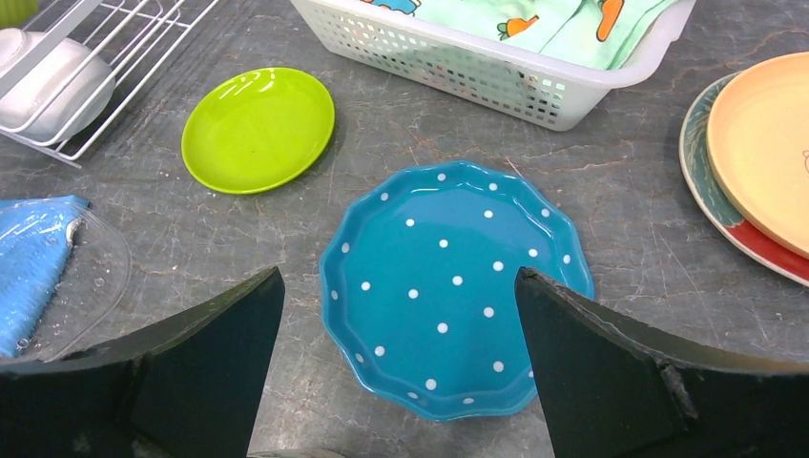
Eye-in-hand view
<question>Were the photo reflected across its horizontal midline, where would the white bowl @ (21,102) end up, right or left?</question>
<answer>left</answer>
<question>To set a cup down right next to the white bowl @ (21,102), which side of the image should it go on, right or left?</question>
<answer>left</answer>
